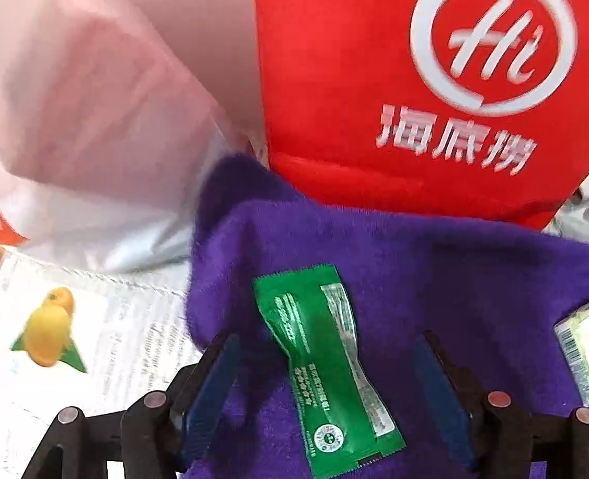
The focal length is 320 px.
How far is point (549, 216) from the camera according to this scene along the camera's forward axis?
19.1 cm

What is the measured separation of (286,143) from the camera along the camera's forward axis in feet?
0.626

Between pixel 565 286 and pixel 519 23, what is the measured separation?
0.691 feet

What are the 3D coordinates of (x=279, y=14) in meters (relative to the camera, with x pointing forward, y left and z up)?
(0.121, 0.009, 0.103)

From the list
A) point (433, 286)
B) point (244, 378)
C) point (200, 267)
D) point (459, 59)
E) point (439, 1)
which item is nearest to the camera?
point (439, 1)

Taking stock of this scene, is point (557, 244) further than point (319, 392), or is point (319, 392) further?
point (557, 244)

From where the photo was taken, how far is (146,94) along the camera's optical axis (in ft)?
0.443

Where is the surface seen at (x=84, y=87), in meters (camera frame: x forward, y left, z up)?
(0.103, 0.090, 0.064)

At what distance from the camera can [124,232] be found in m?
0.170

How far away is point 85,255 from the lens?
172mm

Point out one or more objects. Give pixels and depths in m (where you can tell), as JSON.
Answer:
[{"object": "green sachet", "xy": [332, 370], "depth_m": 0.169}, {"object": "red bag", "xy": [436, 46], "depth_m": 0.116}, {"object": "white plastic bag", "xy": [70, 72]}, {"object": "printed sheet", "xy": [70, 334], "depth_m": 0.185}, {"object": "purple towel", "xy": [463, 266], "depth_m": 0.203}]

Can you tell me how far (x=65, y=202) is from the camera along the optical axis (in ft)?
0.393

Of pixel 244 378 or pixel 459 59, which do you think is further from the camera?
pixel 244 378

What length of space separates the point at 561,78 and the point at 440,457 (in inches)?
8.72

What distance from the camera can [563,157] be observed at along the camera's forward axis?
14.3 centimetres

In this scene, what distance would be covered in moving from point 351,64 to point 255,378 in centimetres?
16.9

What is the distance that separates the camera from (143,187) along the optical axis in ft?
0.513

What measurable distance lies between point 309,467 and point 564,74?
24.8 cm
